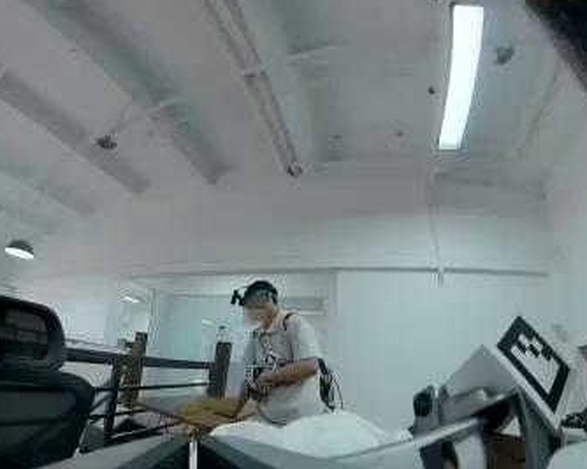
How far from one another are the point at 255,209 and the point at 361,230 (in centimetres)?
131.2

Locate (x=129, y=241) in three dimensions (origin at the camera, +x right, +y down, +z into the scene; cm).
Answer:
(-264.3, 0.9, 382.1)

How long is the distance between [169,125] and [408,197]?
2758mm

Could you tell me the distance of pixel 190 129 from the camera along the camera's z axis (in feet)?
10.068

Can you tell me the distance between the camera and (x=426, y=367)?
2.426m

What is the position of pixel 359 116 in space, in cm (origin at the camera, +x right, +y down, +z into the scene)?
(70.9, -120.1, 287.5)

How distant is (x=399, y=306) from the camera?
8.937 ft

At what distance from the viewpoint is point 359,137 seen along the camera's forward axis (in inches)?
123.44

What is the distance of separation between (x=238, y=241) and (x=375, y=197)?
168.8 cm

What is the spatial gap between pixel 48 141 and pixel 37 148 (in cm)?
28.8

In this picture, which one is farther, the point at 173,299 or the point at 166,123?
the point at 173,299

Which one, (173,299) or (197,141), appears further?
(173,299)

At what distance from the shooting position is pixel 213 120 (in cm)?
299.0

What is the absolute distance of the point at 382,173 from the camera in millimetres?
3311

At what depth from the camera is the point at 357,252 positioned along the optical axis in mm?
2984

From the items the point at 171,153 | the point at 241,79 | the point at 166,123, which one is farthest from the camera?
the point at 171,153

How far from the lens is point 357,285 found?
2.889 m

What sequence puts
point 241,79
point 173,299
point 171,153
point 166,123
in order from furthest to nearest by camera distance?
point 173,299, point 171,153, point 166,123, point 241,79

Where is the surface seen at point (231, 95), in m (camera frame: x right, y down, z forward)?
(-0.554, -1.472, 2.717)

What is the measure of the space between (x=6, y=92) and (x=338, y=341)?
15.526 feet

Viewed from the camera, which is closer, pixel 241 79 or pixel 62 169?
pixel 241 79

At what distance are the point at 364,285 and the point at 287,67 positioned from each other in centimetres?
215.7

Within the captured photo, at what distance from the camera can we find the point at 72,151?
289.0cm
